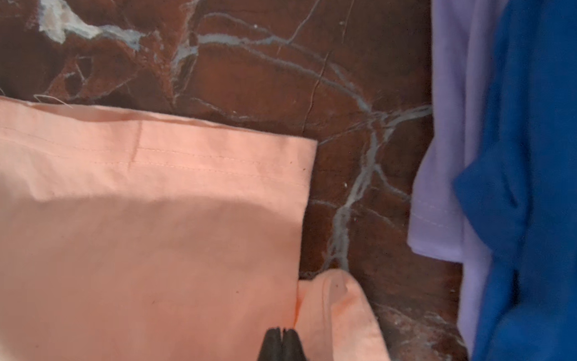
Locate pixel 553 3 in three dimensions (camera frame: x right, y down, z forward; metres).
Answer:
(0.067, -0.042, 0.074)

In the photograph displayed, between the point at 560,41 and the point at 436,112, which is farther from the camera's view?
the point at 436,112

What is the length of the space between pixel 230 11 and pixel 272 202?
9.0cm

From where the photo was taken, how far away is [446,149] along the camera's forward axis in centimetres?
11.7

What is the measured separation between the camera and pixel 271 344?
83mm

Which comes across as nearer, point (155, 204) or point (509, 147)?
point (509, 147)

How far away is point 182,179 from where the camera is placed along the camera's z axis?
146 millimetres

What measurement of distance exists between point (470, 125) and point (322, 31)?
0.074 metres

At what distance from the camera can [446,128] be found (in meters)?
0.117

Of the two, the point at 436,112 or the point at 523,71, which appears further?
the point at 436,112

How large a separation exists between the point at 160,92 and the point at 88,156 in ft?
0.176

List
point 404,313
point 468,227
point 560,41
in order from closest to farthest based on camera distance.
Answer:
point 560,41 < point 468,227 < point 404,313

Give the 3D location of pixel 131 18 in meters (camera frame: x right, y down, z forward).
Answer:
(-0.082, -0.079, 0.143)

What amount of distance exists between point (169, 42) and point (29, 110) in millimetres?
92

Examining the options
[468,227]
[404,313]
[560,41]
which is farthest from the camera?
[404,313]

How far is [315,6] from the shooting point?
0.131 meters

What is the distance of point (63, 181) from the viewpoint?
0.514 ft

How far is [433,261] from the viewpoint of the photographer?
133 millimetres

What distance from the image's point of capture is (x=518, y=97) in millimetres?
88

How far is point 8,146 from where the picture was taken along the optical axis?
15.8cm

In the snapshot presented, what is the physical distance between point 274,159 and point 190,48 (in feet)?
0.223

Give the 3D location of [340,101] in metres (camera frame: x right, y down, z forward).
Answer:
(0.024, -0.035, 0.133)

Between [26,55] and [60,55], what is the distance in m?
0.023
